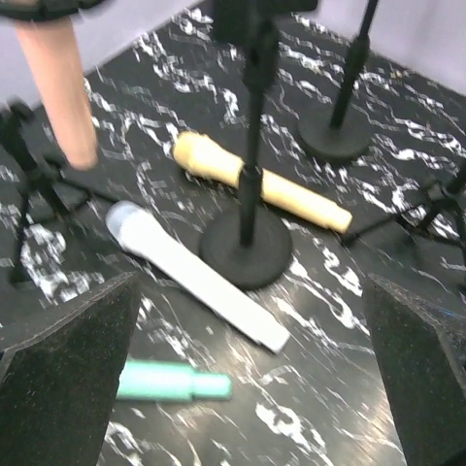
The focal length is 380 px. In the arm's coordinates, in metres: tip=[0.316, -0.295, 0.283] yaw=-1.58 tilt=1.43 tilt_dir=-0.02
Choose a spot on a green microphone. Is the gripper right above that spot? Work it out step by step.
Green microphone: pixel (149, 381)
Spot straight below the gripper: (239, 395)
Offset right in the picture ~ -0.083 m
Offset up in the picture ~ 0.006 m
Picture right, in the arm's axes = (cos(yaw), sin(yaw)) = (cos(-1.58), sin(-1.58)) = (-0.009, -1.000)
Picture up, in the arm's axes = (-sin(yaw), cos(yaw)) = (1.000, -0.009)
Move = offset right * picture right + offset up * picture up = -0.083 * (-0.009, -1.000) + 0.006 * (1.000, -0.009) = (0.007, 0.083) m
New position = tip + move = (0.316, -0.295) + (0.007, 0.083) = (0.323, -0.212) m
Length of the move = sqrt(0.007**2 + 0.083**2) = 0.083 m
Lined up (within 0.02 m)? 0.083 >= 0.02, so no
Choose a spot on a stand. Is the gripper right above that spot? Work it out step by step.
Stand: pixel (335, 140)
Spot straight below the gripper: (239, 395)
Offset right in the picture ~ 0.124 m
Offset up in the picture ~ 0.324 m
Picture right, in the arm's axes = (cos(yaw), sin(yaw)) = (cos(-1.58), sin(-1.58)) = (-0.009, -1.000)
Picture up, in the arm's axes = (-sin(yaw), cos(yaw)) = (1.000, -0.009)
Move = offset right * picture right + offset up * picture up = 0.124 * (-0.009, -1.000) + 0.324 * (1.000, -0.009) = (0.323, -0.127) m
New position = tip + move = (0.316, -0.295) + (0.323, -0.127) = (0.639, -0.422) m
Length of the move = sqrt(0.323**2 + (-0.127)**2) = 0.347 m
Lined up (within 0.02 m)? 0.347 >= 0.02, so no
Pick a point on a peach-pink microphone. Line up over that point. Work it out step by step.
Peach-pink microphone: pixel (48, 44)
Spot straight below the gripper: (239, 395)
Offset right in the picture ~ -0.127 m
Offset up in the picture ~ 0.162 m
Picture right, in the arm's axes = (cos(yaw), sin(yaw)) = (cos(-1.58), sin(-1.58)) = (-0.009, -1.000)
Picture up, in the arm's axes = (-sin(yaw), cos(yaw)) = (1.000, -0.009)
Move = offset right * picture right + offset up * picture up = -0.127 * (-0.009, -1.000) + 0.162 * (1.000, -0.009) = (0.163, 0.126) m
New position = tip + move = (0.316, -0.295) + (0.163, 0.126) = (0.479, -0.169) m
Length of the move = sqrt(0.163**2 + 0.126**2) = 0.206 m
Already lined up (within 0.02 m)? 0.206 >= 0.02, so no
